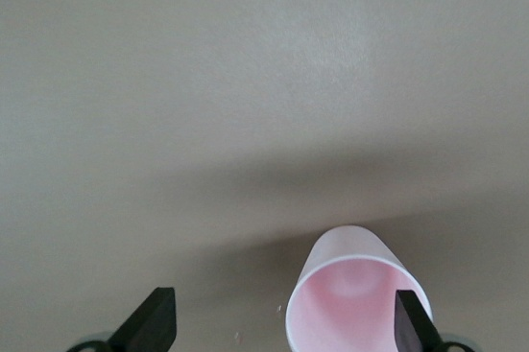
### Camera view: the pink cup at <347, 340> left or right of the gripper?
Right.

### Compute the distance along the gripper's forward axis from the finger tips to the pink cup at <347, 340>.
0.06 m.

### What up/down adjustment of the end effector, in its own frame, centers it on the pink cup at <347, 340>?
0.06 m down.

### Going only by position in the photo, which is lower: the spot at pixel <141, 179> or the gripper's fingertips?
The gripper's fingertips.

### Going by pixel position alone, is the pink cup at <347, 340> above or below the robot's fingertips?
Below.

